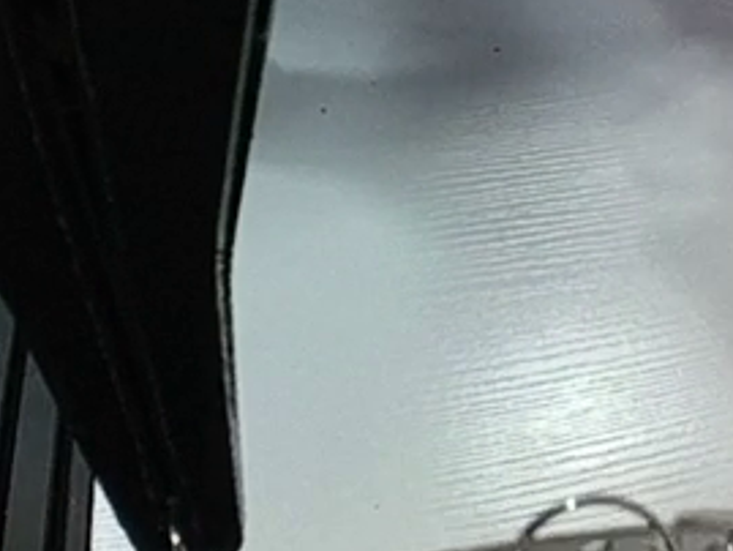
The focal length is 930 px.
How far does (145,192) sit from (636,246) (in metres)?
0.352

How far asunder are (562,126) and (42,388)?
0.278 metres

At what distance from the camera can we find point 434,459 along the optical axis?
36.0 centimetres

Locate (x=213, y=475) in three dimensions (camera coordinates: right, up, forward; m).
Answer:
(-0.015, -0.020, 0.090)

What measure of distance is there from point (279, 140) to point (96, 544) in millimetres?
223

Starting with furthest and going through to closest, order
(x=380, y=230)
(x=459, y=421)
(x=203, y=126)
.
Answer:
1. (x=380, y=230)
2. (x=459, y=421)
3. (x=203, y=126)

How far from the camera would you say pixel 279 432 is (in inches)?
14.88

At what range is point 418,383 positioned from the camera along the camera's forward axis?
0.381 metres

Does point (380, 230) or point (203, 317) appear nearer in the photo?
point (203, 317)

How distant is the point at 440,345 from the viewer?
0.390 meters

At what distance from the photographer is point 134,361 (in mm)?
86

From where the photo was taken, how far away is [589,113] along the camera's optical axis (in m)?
0.452

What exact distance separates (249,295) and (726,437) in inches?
8.45

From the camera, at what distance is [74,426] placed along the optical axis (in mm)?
87

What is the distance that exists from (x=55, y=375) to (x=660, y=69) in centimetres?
43.5

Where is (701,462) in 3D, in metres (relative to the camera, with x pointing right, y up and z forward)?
(0.128, -0.074, 0.339)

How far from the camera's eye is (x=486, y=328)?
1.282 ft

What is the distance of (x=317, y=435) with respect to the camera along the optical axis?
0.374m

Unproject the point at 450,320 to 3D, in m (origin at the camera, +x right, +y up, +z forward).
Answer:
(0.036, -0.019, 0.397)

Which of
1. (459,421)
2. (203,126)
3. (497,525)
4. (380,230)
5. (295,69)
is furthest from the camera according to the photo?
(295,69)

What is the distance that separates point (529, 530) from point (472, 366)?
0.246ft

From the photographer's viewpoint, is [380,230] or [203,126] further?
[380,230]

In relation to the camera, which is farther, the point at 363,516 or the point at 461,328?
the point at 461,328
